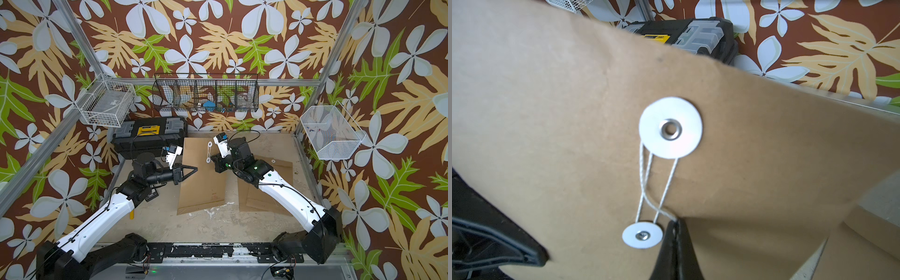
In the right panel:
Input: How far into the scene is the large white disc at (670, 127), counting from the camera, in m?
Output: 0.065 metres.
Input: camera to the small disc at (641, 235) distance pls
In m, please.
Output: 0.092 metres.
Input: Hey, which is nearer the camera, point (624, 118) or point (851, 251)?
Output: Point (624, 118).
Input: In the actual world, the large white disc at (670, 127) is how far from the small disc at (641, 235), in m?
Output: 0.065 metres.
Input: camera to point (782, 34) distance pls
In m, please.
Output: 0.399 metres.
